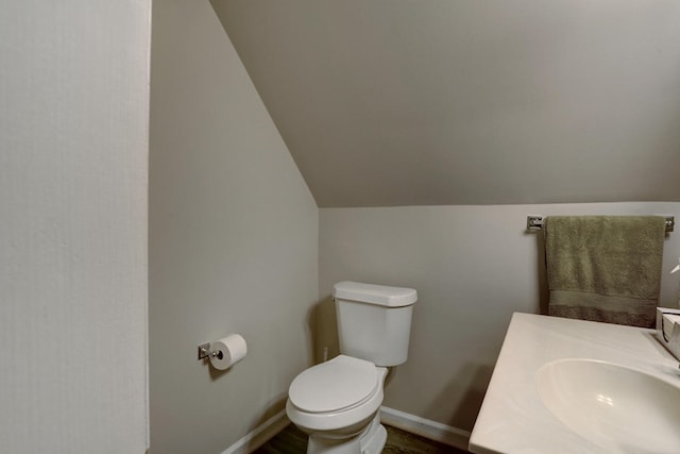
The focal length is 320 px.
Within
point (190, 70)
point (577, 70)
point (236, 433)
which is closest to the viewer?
point (577, 70)

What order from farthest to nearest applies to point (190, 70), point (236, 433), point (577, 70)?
1. point (236, 433)
2. point (190, 70)
3. point (577, 70)

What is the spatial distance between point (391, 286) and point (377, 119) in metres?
0.96

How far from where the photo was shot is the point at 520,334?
1086 millimetres

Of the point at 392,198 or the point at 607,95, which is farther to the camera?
the point at 392,198

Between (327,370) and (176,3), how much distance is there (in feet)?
5.78

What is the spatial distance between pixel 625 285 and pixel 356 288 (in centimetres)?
119

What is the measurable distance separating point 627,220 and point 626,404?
794 mm

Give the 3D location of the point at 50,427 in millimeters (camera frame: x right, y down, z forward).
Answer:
(-291, 202, 317)

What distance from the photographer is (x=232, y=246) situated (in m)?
1.55

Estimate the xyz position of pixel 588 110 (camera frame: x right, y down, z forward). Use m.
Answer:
(0.95, -0.45, 1.20)

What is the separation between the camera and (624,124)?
1.19 meters

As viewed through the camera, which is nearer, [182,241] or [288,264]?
[182,241]

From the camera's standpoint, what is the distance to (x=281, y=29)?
1.39 meters

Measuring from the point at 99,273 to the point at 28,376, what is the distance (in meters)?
0.11

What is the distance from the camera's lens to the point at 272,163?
5.86 ft

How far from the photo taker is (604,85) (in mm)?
1134

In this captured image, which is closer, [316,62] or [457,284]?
[316,62]

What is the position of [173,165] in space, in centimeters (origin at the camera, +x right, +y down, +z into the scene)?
(-68, -25, 128)

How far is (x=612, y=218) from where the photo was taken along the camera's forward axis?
1325mm

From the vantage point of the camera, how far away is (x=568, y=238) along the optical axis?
1398 millimetres

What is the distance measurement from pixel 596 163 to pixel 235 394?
1.95m

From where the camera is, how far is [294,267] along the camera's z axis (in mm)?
1983
